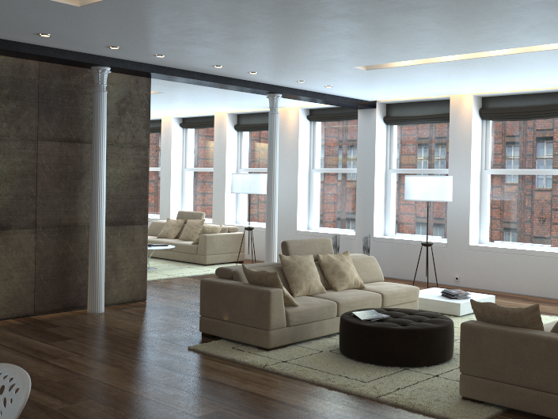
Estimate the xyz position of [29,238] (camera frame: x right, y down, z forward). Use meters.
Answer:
(-2.81, 0.32, 8.06)

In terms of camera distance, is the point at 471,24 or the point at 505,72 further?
the point at 505,72

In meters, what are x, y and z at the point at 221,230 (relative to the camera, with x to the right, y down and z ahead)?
(-1.11, 0.39, 13.55)

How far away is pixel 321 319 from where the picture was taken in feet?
23.2

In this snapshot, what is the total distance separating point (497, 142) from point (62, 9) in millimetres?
7230

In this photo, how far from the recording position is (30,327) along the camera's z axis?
7.54m

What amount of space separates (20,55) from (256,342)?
4008 mm

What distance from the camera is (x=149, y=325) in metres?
7.75

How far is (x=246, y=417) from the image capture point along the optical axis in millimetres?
4783

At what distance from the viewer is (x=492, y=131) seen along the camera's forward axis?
10.9 m

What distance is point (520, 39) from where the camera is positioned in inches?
259

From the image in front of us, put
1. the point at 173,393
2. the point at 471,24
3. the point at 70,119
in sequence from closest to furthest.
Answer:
1. the point at 173,393
2. the point at 471,24
3. the point at 70,119

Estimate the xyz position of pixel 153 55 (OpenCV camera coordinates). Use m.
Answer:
(-1.44, -1.76, 8.02)

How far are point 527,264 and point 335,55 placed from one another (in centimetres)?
467

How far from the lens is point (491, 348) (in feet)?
16.3

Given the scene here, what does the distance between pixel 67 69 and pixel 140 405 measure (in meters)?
4.69

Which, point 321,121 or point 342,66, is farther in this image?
point 321,121

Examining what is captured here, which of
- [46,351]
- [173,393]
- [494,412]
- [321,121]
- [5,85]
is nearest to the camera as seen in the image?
[494,412]

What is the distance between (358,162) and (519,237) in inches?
121

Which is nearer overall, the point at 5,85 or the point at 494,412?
the point at 494,412

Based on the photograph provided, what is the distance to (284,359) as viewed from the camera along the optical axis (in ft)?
20.6

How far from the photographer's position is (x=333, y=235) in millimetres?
12711

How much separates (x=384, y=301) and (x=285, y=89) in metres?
3.92
